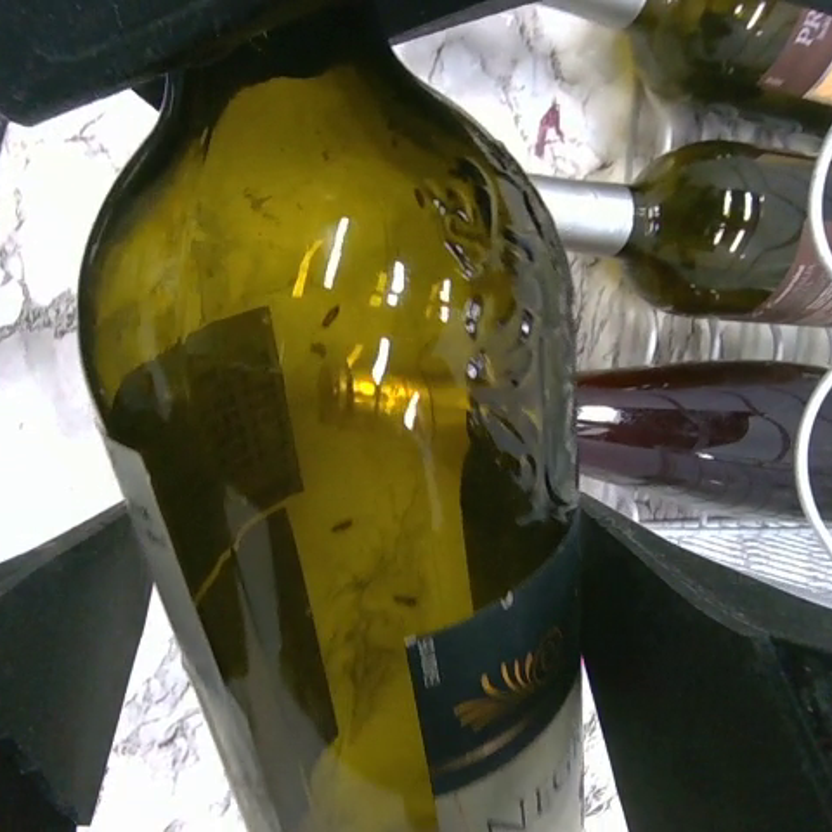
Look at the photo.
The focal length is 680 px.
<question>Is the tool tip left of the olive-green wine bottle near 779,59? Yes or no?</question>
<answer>Yes.</answer>
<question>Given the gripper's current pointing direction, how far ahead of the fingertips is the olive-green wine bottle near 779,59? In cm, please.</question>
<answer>About 20.4 cm.</answer>
